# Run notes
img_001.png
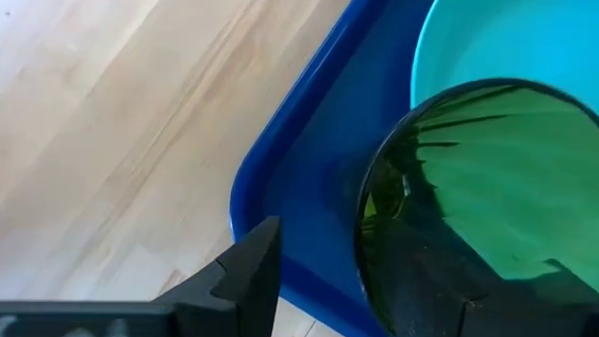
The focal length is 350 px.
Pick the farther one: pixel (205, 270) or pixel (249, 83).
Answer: pixel (249, 83)
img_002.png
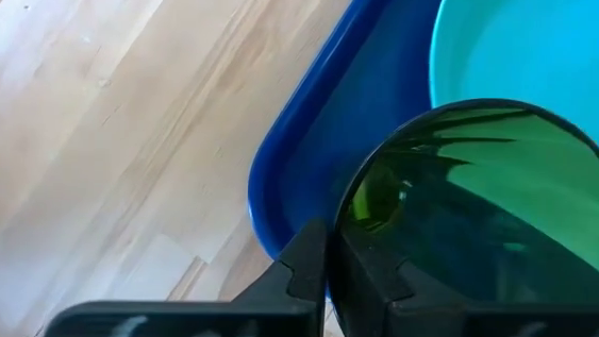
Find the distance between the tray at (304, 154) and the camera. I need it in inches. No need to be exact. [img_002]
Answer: around 10 inches
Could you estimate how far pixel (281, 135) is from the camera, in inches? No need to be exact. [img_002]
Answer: around 9 inches
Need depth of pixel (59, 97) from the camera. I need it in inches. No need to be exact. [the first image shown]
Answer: around 10 inches
